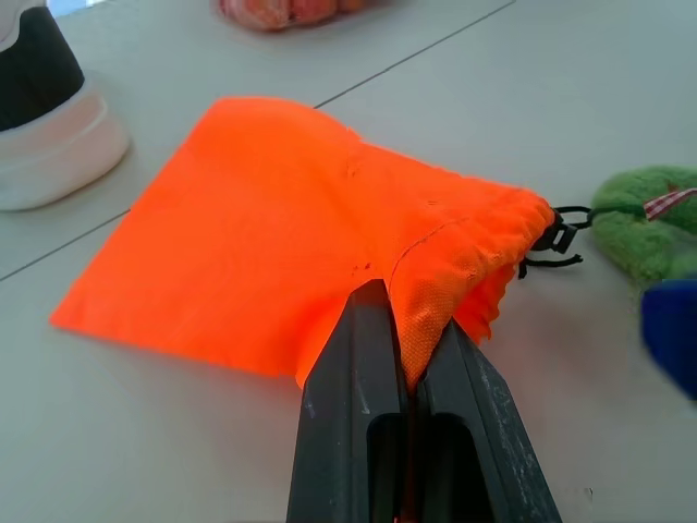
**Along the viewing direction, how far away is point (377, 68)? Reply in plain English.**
The distance between the camera and point (377, 68) comes out to 300 millimetres.

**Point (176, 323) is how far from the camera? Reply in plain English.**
The range from the camera to point (176, 323) is 158 millimetres.

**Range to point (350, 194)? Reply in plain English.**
Seen from the camera, point (350, 194) lies at a depth of 132 millimetres.

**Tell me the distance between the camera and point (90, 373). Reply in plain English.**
Relative to the camera, point (90, 373) sits at a depth of 159 millimetres.

